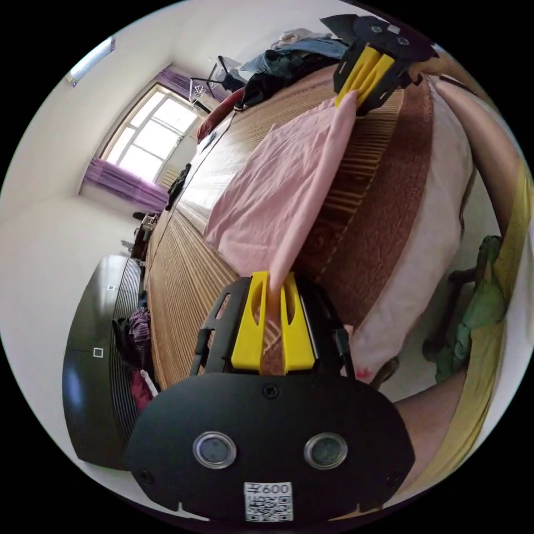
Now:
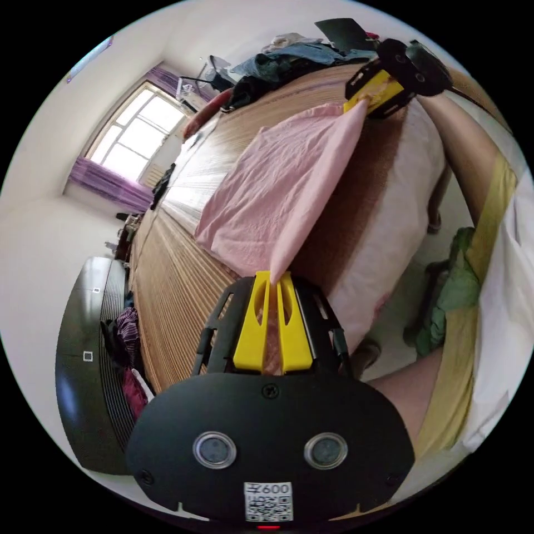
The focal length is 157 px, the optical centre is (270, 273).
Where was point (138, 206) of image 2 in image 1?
[155, 206]
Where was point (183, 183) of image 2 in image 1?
[197, 183]
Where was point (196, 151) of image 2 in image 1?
[211, 150]
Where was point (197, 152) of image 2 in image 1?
[212, 152]
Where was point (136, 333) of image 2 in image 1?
[147, 334]
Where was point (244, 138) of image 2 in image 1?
[257, 136]
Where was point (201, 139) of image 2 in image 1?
[215, 139]
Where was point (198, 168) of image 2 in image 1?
[212, 168]
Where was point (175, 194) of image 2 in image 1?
[190, 195]
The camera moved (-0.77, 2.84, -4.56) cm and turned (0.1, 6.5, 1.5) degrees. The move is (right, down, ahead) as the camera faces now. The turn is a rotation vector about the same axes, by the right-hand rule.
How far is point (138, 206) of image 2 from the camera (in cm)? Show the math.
In image 1: (155, 206)
Lens distortion: too large to triangulate
Depth: about 322.9 cm
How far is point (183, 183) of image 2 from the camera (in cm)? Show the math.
In image 1: (197, 183)
Lens distortion: too large to triangulate
Depth: about 89.8 cm
